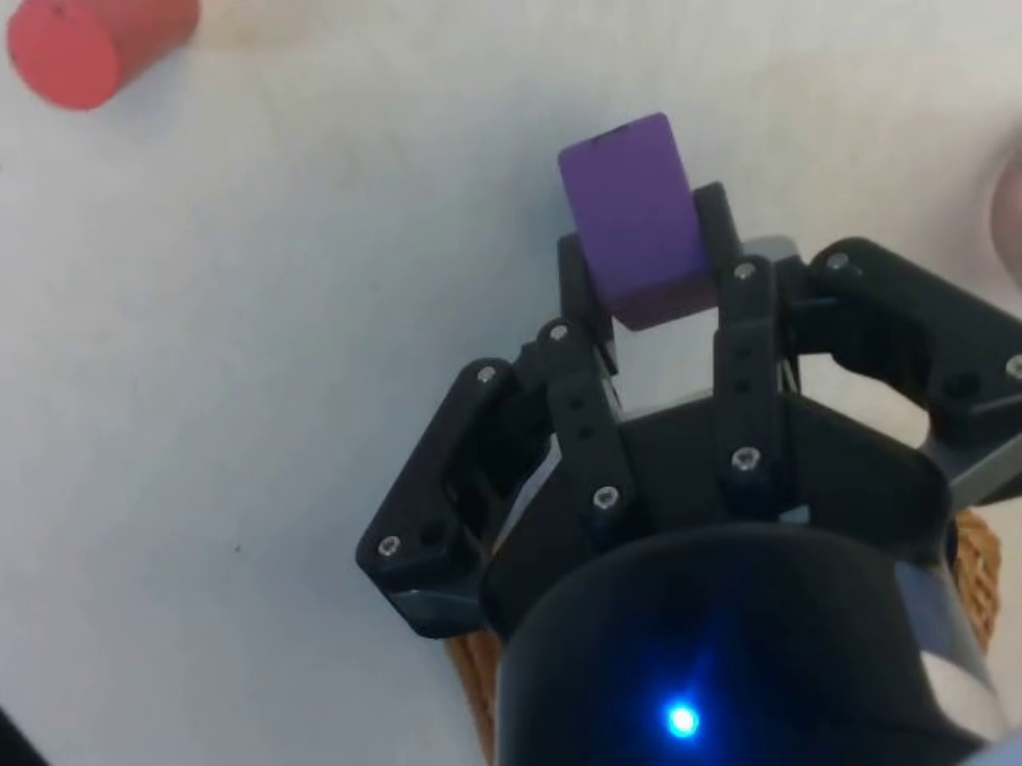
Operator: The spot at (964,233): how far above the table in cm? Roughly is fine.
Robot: 0
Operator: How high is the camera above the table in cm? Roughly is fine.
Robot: 30
